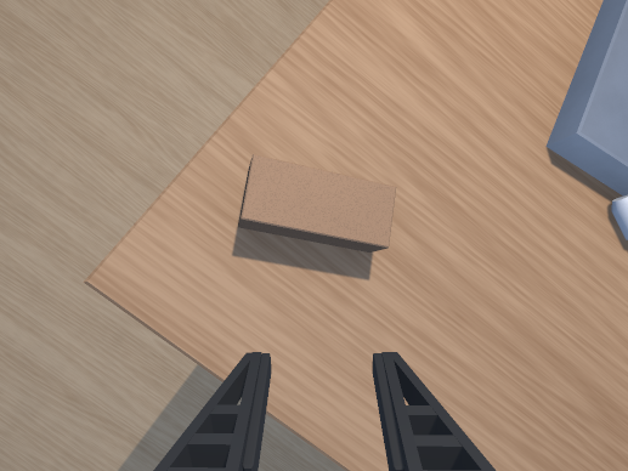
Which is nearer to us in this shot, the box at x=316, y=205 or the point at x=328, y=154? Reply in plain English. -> The nearer to the camera, of the box at x=316, y=205 and the point at x=328, y=154, is the box at x=316, y=205.
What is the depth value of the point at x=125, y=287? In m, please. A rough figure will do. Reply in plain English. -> In camera coordinates, the point at x=125, y=287 has a depth of 0.23 meters.
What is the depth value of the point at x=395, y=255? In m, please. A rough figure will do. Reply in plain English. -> Seen from the camera, the point at x=395, y=255 lies at a depth of 0.28 meters.
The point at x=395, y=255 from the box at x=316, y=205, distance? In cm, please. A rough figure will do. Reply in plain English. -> The direct distance between the point at x=395, y=255 and the box at x=316, y=205 works out to 8 centimeters.
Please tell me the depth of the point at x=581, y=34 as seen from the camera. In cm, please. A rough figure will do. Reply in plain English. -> The z-distance from the camera to the point at x=581, y=34 is 35 centimeters.
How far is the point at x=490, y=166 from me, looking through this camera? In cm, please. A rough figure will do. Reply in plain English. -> The point at x=490, y=166 has a depth from the camera of 31 centimeters.
